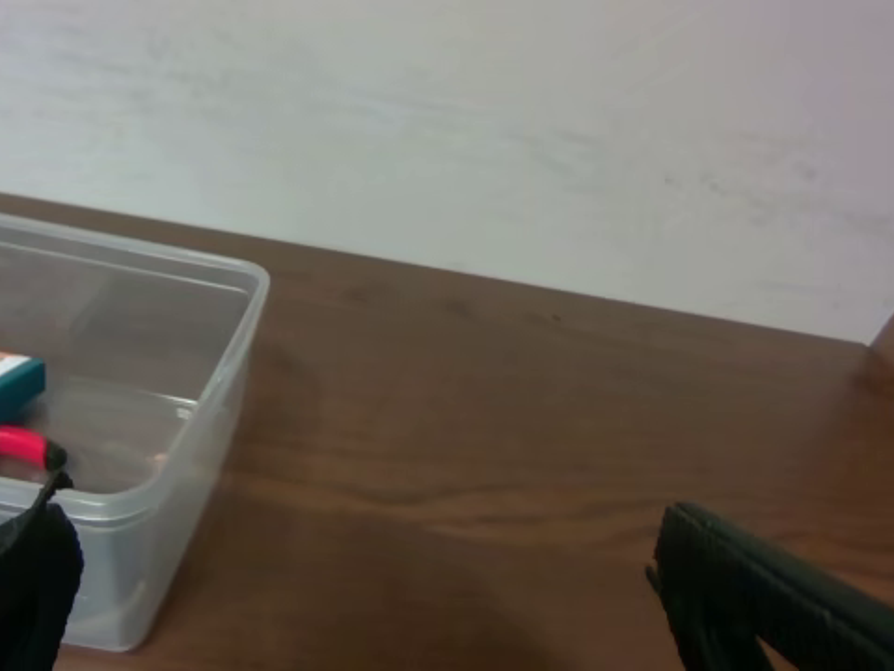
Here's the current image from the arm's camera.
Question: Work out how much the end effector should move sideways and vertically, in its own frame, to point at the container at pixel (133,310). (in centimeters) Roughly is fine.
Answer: Left 13 centimeters / down 6 centimeters.

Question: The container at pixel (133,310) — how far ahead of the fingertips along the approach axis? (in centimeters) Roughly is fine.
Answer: Approx. 25 centimeters.

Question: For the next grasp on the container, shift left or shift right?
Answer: Left.

